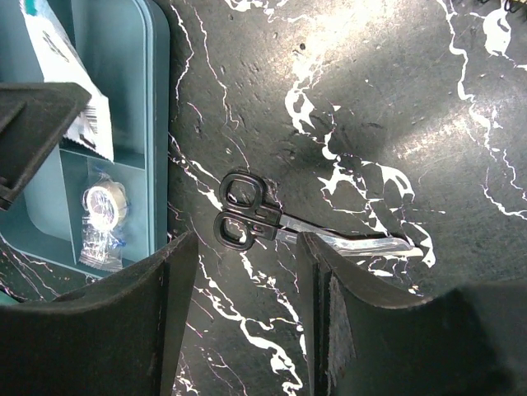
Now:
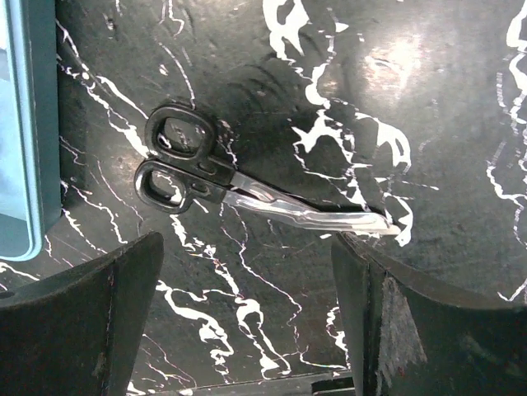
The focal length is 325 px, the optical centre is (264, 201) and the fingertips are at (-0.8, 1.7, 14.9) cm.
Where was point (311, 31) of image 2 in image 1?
[318, 113]
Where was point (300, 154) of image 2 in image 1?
[326, 196]
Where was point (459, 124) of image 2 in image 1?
[444, 158]
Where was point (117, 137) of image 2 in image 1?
[202, 198]
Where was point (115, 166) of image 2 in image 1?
[201, 219]
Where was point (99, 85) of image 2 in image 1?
[191, 166]
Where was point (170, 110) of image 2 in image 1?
[234, 175]
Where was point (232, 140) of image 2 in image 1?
[277, 192]
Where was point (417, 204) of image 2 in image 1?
[432, 227]
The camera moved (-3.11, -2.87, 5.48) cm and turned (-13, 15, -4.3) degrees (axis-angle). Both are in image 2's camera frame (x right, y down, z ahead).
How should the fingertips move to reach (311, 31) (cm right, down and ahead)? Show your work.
Same point in image 1: (318, 113)
Lens distortion: small
Corrected for the turn = (318, 113) rotated by (13, -15, 4.3) degrees = (243, 30)
Parallax in x = 243 − 311 = -68 px
Pixels from centre = 243 − 264 = -21 px
Depth = (focal length × move right − pixels from centre × move ahead) / parallax = (325 × (-3.11) − (-21) × 5.48) / (-68) = (-1010.75 − (-115.08)) / (-68) = -895.67 / (-68) = 13.2 cm
Right of the camera = (x − centre x) × depth / focal length = (311 − 264) × 13.2 / 325 = 1.9 cm
Down from the camera = (y − centre y) × depth / focal length = (31 − 201) × 13.2 / 325 = -6.9 cm
From the fingertips = (right, down, depth) − fingertips = (1.9, -6.9, 13.2) − (-0.8, 1.7, 14.9) = (2.7, -8.6, -1.7) cm
Between the fingers? no
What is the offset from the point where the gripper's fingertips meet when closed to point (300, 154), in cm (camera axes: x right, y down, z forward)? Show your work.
Same point in image 1: (326, 196)
Lens distortion: small
Corrected for the turn = (326, 196) rotated by (13, -15, 4.3) degrees = (243, 123)
Parallax in x = 243 − 300 = -57 px
Pixels from centre = 243 − 264 = -21 px
Depth = (focal length × move right − pixels from centre × move ahead) / parallax = (325 × (-3.11) − (-21) × 5.48) / (-57) = (-1010.75 − (-115.08)) / (-57) = -895.67 / (-57) = 15.7 cm
Right of the camera = (x − centre x) × depth / focal length = (300 − 264) × 15.7 / 325 = 1.7 cm
Down from the camera = (y − centre y) × depth / focal length = (154 − 201) × 15.7 / 325 = -2.3 cm
From the fingertips = (right, down, depth) − fingertips = (1.7, -2.3, 15.7) − (-0.8, 1.7, 14.9) = (2.5, -4.0, 0.8) cm
Between the fingers? no
